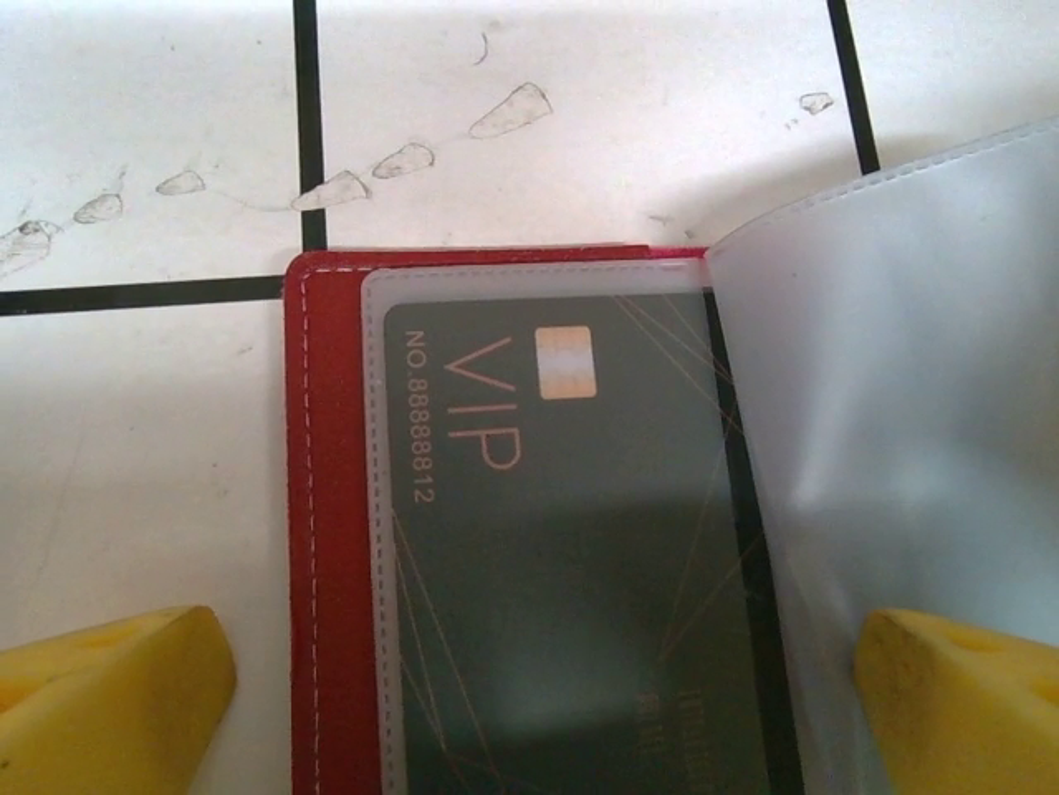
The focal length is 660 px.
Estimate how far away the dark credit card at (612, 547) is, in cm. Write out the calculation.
Actual size ≈ 5.3 cm
Endpoints: (398, 556), (763, 541)
Size in the image = sqrt((763 - 398)^2 + (556 - 541)^2) = 365 px
Distance from the camera = focal length * actual size / size in the image = 660 * 5.3 / 365 = 9.6 cm
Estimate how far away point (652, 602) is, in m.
0.09
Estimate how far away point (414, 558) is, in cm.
9.1
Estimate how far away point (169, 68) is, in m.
0.11
